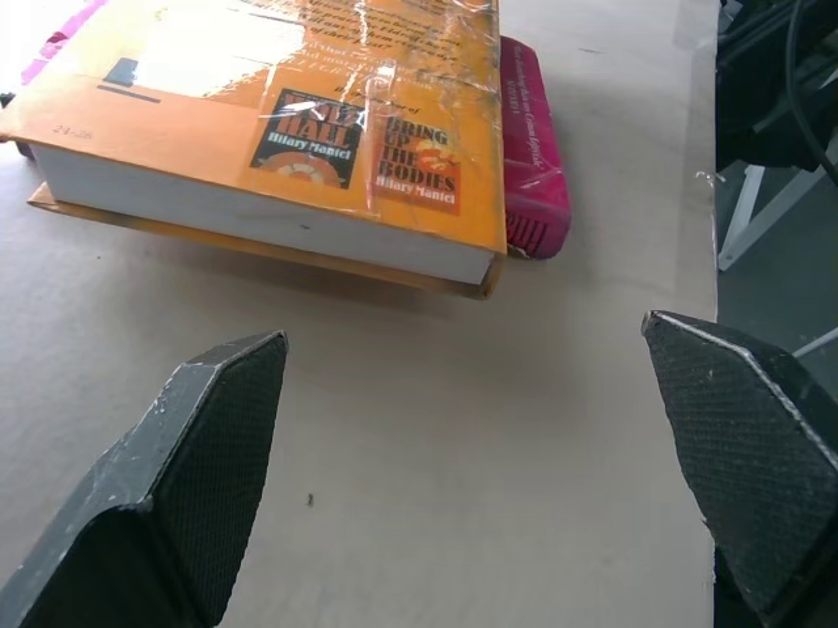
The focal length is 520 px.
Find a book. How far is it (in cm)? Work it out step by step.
Position in the image: (324, 131)
Opposite edges: (33, 147), (502, 147)
Span in pixels = 502 - 33 = 469 px
Actual span ~ 14.8 cm
Depth = focal length * actual span / span in pixels = 520 * 14.8 / 469 = 16.4 cm
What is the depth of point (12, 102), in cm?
14.6
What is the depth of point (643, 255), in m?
0.26
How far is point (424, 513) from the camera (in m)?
0.16
